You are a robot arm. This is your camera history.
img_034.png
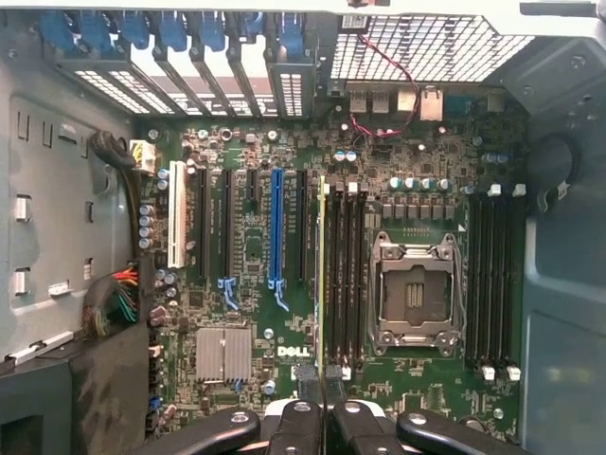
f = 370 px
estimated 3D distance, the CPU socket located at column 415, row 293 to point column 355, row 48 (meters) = 0.193
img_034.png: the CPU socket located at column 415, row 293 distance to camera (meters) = 0.310
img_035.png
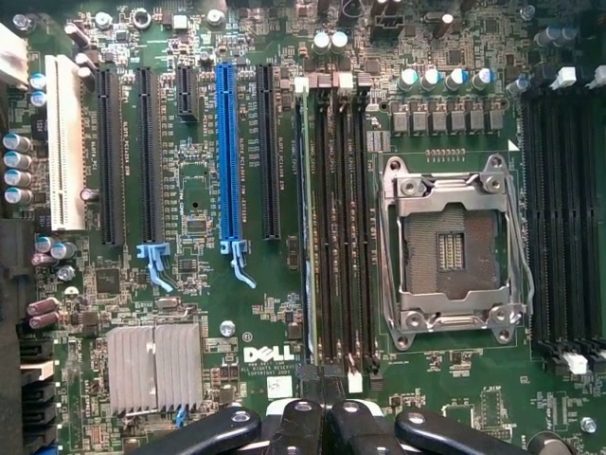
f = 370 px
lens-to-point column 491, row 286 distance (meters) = 0.201
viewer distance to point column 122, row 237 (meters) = 0.192
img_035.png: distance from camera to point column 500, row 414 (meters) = 0.203
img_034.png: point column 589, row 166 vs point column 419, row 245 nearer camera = point column 589, row 166
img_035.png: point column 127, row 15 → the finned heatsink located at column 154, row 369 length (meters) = 0.186
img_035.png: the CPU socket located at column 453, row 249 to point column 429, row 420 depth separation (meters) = 0.114
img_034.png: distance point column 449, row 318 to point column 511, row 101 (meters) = 0.182
